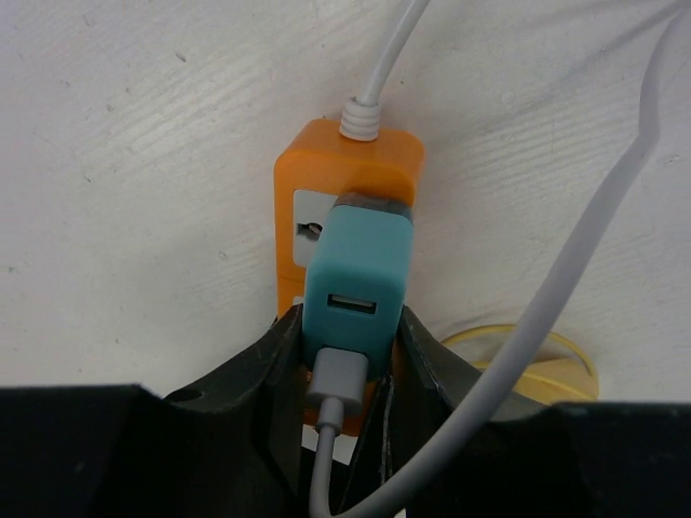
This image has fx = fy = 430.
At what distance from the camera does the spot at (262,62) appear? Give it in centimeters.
about 17.3 centimetres
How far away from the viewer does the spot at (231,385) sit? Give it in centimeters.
about 8.1 centimetres
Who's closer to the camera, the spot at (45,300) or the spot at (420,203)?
the spot at (420,203)
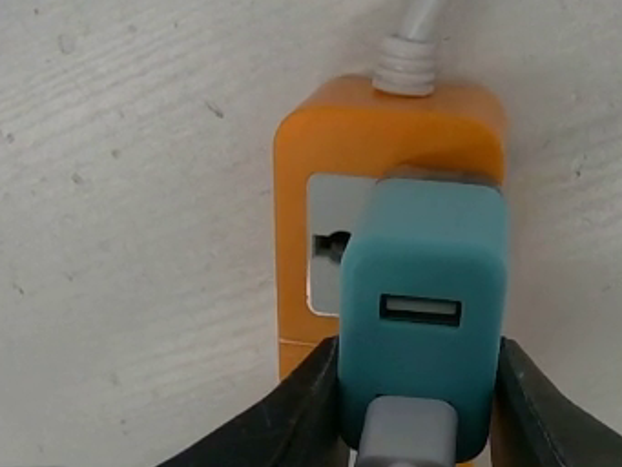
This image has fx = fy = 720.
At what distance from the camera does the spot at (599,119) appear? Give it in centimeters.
about 16.9 centimetres
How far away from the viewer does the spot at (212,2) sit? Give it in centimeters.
about 17.9 centimetres
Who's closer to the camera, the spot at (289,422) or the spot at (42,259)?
the spot at (289,422)
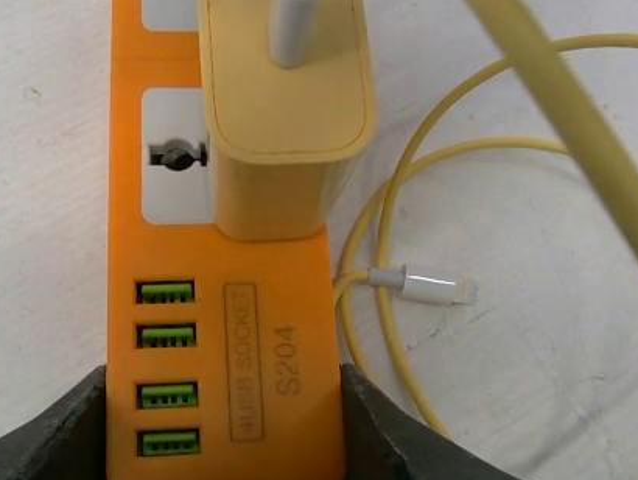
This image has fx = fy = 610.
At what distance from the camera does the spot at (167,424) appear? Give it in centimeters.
about 11.6 centimetres
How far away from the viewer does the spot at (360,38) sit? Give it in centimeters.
about 10.1 centimetres
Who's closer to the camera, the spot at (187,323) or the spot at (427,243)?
the spot at (187,323)
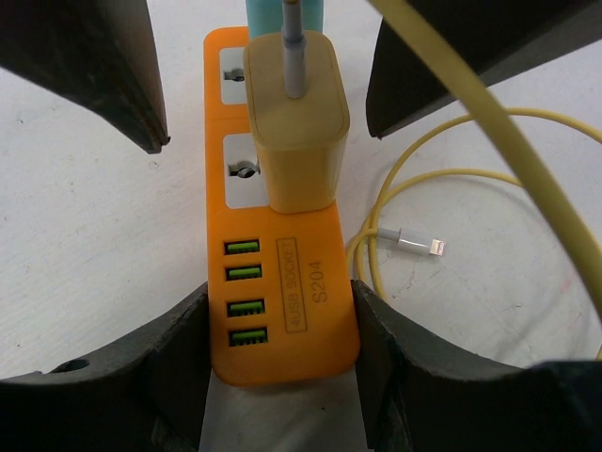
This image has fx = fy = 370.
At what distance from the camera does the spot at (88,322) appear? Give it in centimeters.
about 14.6 centimetres
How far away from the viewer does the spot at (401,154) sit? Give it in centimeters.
about 18.4 centimetres
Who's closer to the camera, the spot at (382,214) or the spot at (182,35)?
the spot at (382,214)
